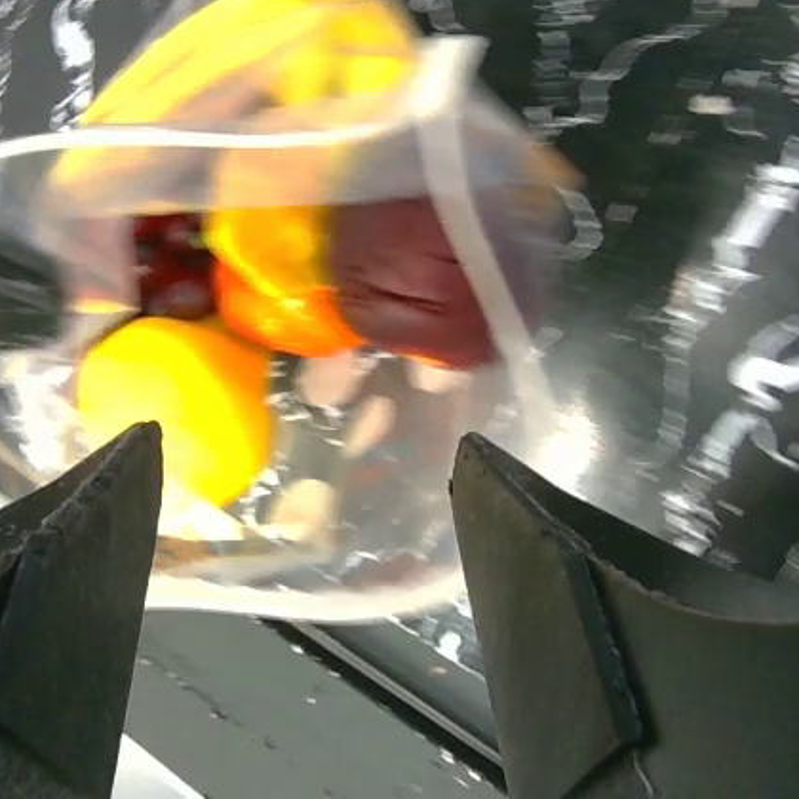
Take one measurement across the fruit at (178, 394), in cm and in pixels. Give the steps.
Actual size ≈ 7.5 cm
Opposite edges: (94, 350), (270, 443)
Size in pixels = sqrt((270 - 94)^2 + (443 - 350)^2) = 199 px
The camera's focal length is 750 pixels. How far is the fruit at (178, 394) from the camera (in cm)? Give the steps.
Depth = focal length * actual size / size in pixels = 750 * 7.5 / 199 = 28.3 cm
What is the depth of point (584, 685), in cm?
8.4
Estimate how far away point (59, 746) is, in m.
0.09
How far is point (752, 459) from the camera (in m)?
0.28
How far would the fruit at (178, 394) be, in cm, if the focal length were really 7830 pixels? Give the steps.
Depth = focal length * actual size / size in pixels = 7830 * 7.5 / 199 = 295.1 cm
